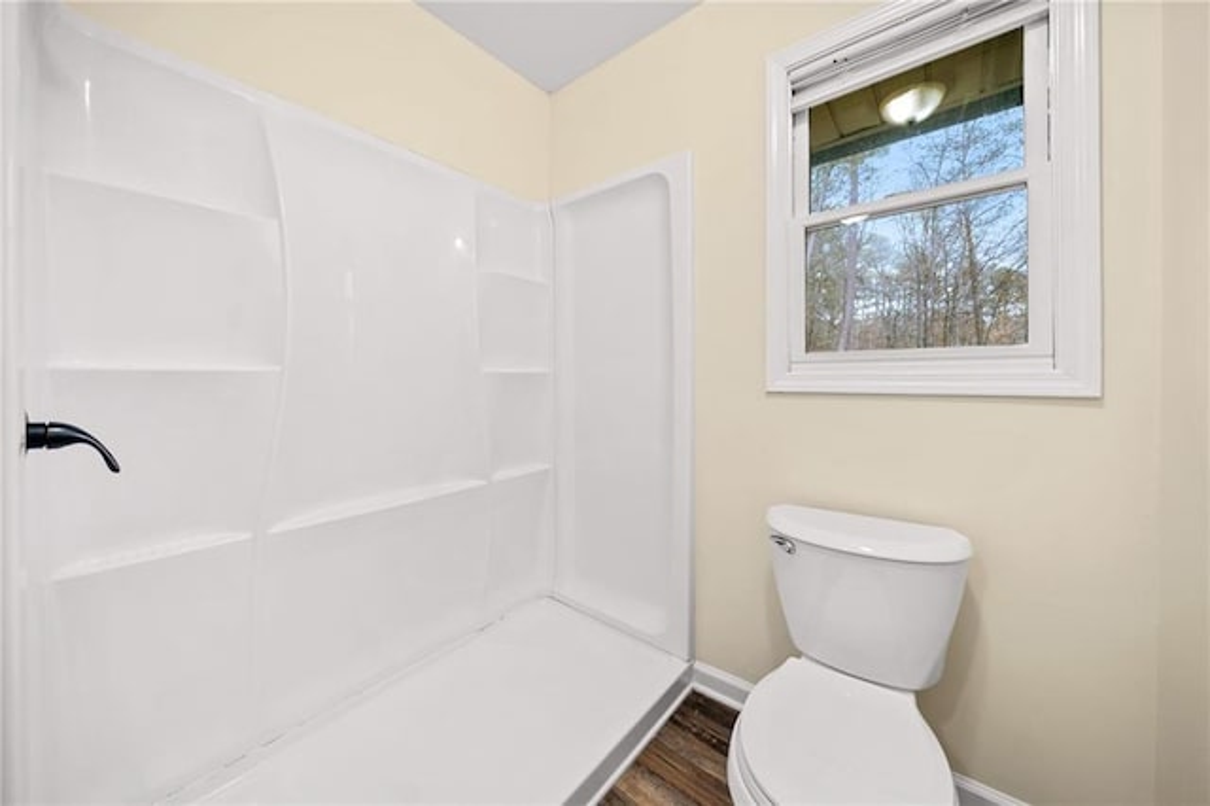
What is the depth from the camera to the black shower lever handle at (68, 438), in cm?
71.5
